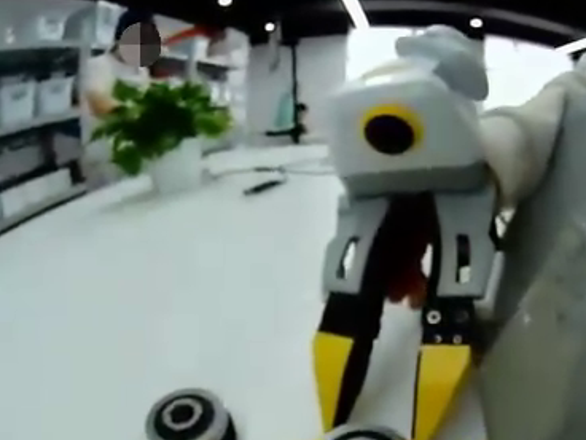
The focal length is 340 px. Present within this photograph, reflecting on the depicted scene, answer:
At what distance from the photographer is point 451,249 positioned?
147mm

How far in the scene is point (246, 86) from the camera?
4.719 metres

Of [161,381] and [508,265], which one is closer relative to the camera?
[161,381]

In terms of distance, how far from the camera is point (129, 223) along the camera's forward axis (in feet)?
1.897

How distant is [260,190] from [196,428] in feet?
1.912

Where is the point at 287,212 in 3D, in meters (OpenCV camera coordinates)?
(-0.009, -0.011, 0.526)

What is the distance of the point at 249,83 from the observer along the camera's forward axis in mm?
5050

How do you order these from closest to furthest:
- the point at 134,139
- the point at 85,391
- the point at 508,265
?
the point at 85,391 → the point at 508,265 → the point at 134,139

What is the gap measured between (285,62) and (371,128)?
5251mm

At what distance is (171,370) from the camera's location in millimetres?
193

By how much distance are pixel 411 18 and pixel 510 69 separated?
1698mm

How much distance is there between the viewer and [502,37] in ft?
13.089

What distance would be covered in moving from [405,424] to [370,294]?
2.76 inches

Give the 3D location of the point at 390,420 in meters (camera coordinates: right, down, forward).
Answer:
(0.047, 0.099, 0.141)

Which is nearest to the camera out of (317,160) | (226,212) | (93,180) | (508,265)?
(508,265)

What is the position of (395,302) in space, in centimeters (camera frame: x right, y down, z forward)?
(6.2, 4.9, 19.4)

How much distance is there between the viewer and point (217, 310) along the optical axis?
262 millimetres

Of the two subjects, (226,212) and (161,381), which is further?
(226,212)

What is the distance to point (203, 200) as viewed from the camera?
0.689m

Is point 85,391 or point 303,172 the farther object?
point 303,172

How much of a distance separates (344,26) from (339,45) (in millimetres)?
353

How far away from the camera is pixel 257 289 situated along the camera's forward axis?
0.952 feet

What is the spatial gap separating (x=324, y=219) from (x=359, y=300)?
0.325m
